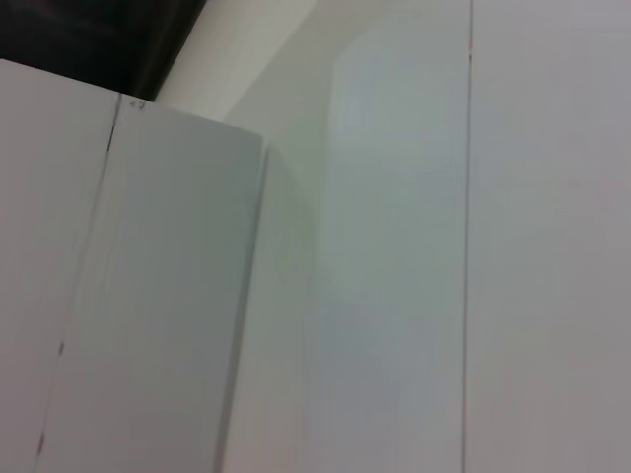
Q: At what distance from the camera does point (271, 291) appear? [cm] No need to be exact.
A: Somewhere near 117 centimetres.
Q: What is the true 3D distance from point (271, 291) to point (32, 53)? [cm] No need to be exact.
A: I get 305 centimetres.
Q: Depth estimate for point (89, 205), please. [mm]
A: 1280 millimetres from the camera.
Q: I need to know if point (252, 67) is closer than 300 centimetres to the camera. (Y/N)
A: Y
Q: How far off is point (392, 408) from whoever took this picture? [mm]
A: Point (392, 408) sits about 735 millimetres away.
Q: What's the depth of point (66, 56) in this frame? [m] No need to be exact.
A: Around 3.49 metres.
